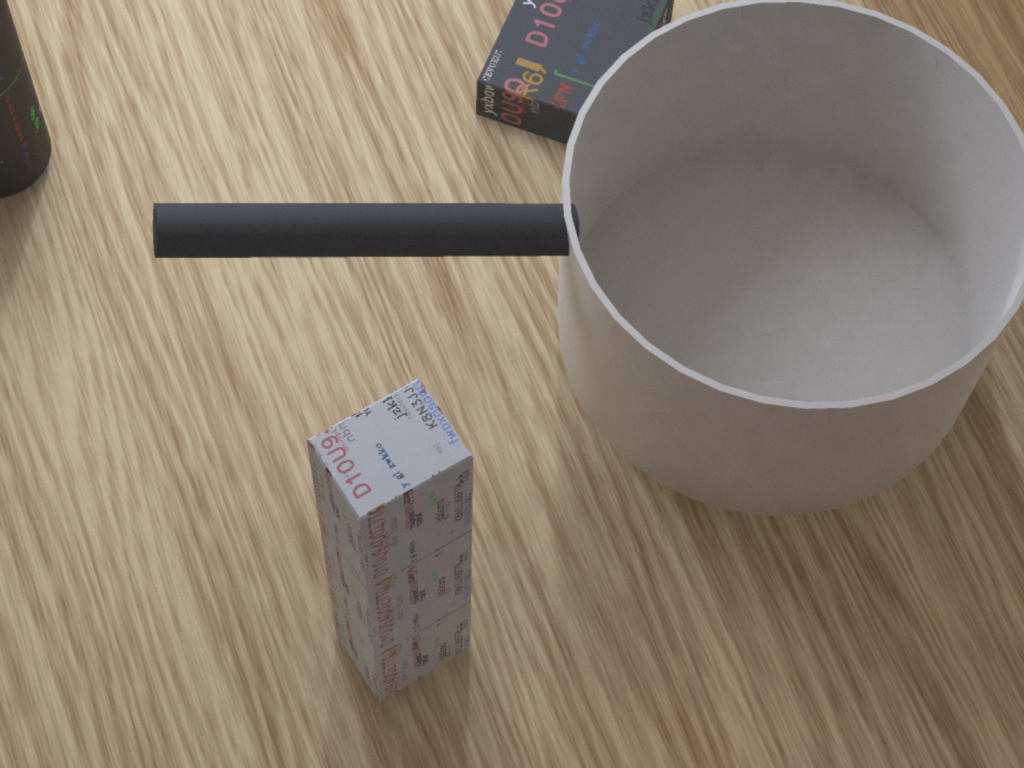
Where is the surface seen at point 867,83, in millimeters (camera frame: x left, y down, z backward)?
(-161, -136, -956)

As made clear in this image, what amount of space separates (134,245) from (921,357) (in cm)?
36.9

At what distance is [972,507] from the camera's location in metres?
0.940

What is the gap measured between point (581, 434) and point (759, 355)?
0.298ft

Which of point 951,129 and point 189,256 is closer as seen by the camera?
point 189,256

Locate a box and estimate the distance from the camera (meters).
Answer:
(396,536), 0.747 meters

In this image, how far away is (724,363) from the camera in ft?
3.164

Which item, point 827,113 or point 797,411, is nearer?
point 797,411

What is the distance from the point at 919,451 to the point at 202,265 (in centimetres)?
33.9

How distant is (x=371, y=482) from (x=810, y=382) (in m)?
0.304

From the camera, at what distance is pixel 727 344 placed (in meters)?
0.969

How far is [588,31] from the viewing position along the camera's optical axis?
101.4 cm

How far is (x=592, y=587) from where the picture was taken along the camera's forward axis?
0.919 m

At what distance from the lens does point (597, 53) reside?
3.310ft

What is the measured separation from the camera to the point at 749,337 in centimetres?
97.1

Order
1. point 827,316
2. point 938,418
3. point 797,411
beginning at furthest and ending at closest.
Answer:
point 827,316 → point 938,418 → point 797,411

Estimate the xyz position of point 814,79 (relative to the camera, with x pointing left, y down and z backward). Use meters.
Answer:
(-0.138, -0.139, -0.966)

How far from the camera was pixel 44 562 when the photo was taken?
3.012 ft
